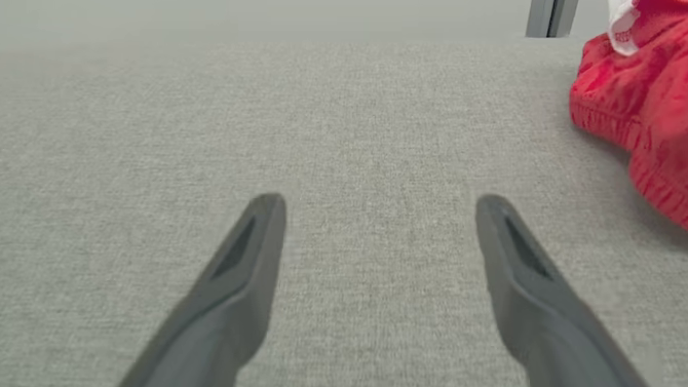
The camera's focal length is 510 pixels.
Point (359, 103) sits 30 cm from the camera.
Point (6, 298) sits 21 cm from the camera.
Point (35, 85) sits 37 cm from the camera.
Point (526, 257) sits 9 cm from the camera.
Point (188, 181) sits 25 cm from the camera.
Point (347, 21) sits 69 cm from the camera.
